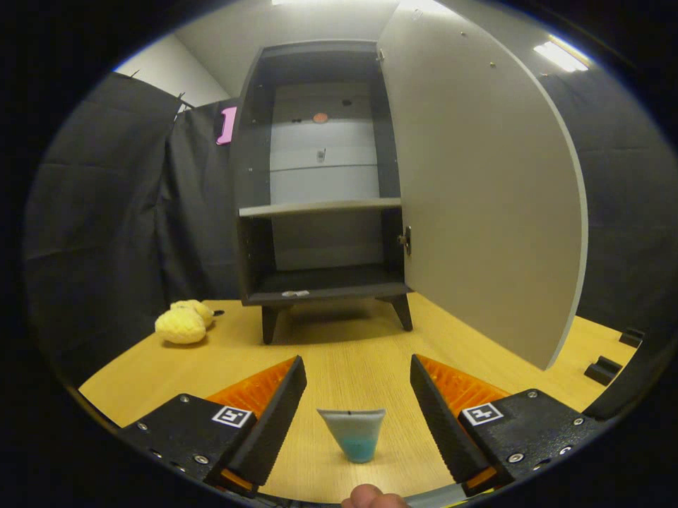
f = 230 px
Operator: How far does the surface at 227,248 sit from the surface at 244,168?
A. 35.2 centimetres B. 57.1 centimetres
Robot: B
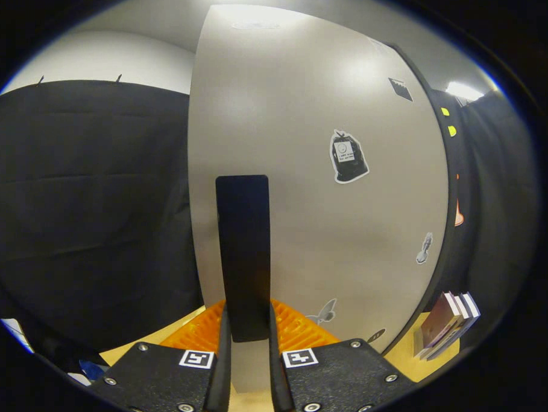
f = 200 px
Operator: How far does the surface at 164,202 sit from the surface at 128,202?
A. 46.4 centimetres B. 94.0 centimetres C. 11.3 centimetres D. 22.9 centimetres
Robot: D
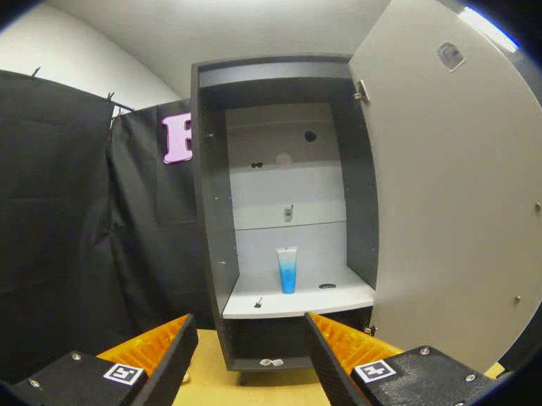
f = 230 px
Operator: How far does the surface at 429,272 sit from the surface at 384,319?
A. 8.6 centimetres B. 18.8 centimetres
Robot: B
